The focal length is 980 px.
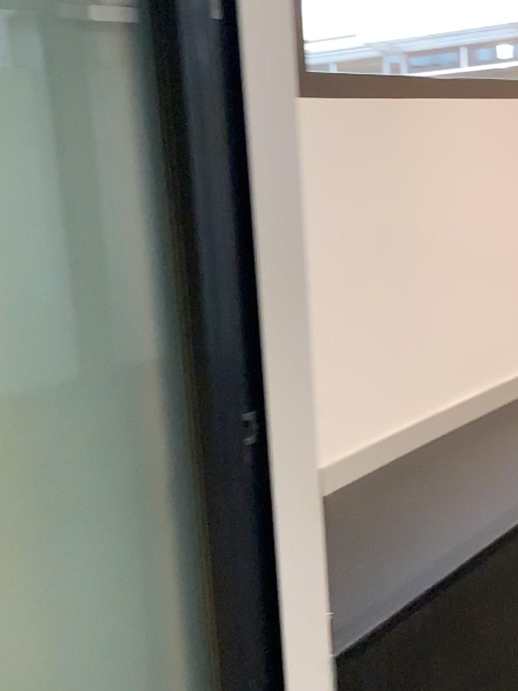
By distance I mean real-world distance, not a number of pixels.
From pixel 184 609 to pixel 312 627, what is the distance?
0.43 m

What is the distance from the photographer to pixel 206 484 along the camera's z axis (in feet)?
4.65

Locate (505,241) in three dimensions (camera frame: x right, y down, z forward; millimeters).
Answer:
(875, -371, 3423)

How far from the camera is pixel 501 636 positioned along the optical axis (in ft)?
7.88

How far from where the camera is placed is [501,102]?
3296 millimetres

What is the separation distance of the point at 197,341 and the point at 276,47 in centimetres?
56

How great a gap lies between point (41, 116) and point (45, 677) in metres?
0.74

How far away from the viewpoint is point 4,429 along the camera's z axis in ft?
4.13

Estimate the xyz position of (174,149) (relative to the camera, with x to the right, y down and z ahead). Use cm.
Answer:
(-11, -26, 129)

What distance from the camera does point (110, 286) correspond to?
1370 mm

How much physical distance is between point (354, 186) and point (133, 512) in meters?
1.51

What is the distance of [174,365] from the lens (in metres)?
1.34

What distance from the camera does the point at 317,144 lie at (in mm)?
2534

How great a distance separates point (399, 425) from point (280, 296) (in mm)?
1368

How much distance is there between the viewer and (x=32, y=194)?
1261 millimetres

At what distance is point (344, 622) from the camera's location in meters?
1.95

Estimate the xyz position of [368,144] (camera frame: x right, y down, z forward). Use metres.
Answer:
(0.30, -0.56, 2.73)
